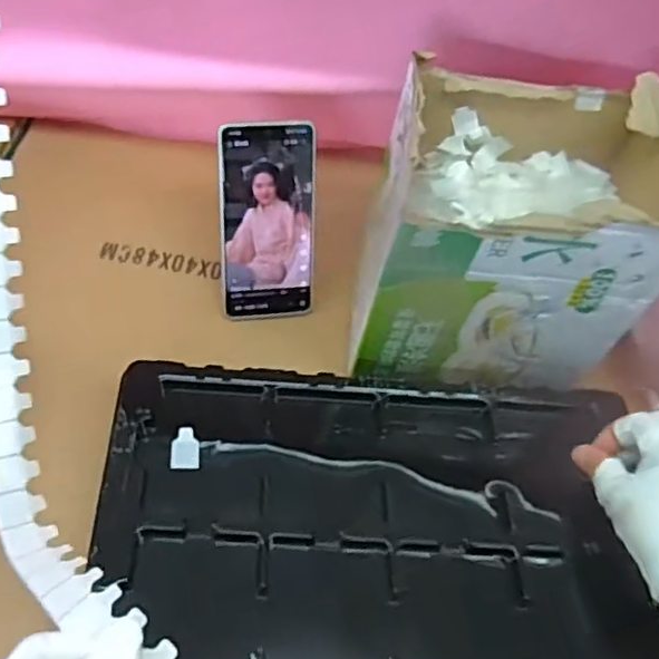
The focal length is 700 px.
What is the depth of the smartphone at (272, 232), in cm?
58.1
